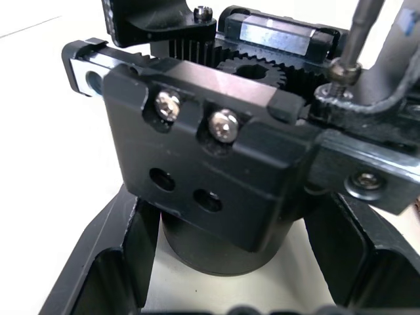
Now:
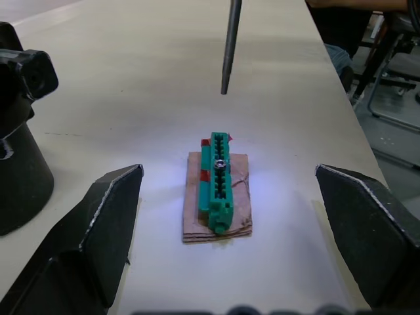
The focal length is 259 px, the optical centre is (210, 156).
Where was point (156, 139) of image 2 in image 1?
hidden
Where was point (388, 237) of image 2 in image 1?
on the gripper
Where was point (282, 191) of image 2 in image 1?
out of view
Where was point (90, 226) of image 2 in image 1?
on the gripper
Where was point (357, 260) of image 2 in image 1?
on the gripper
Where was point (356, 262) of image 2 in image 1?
on the gripper
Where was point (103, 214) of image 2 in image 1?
on the gripper
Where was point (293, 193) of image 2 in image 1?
out of view
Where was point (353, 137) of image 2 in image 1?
out of view
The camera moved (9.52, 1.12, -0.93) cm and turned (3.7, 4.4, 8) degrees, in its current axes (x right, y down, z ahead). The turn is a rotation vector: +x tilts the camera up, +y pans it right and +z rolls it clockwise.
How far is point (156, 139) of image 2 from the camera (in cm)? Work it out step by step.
Match in image 1: hidden, so can't triangulate
Estimated depth ≈ 14.7 cm
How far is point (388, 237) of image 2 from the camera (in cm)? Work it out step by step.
Match in image 1: it moves with the camera, so can't triangulate
Estimated depth ≈ 6.2 cm
